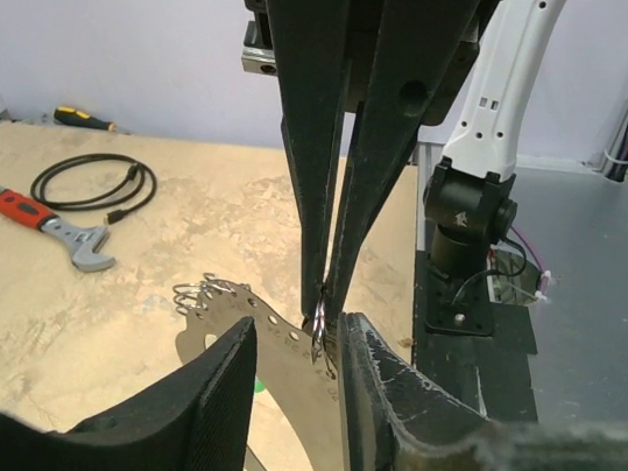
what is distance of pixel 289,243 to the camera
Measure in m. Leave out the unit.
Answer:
0.625
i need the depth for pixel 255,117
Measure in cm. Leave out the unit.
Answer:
83.2
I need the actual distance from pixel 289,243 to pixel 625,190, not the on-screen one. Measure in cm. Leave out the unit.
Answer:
50.3
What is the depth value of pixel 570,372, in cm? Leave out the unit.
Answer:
47.3
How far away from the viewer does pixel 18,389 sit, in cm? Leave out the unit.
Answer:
46.1
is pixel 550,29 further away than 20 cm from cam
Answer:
Yes.
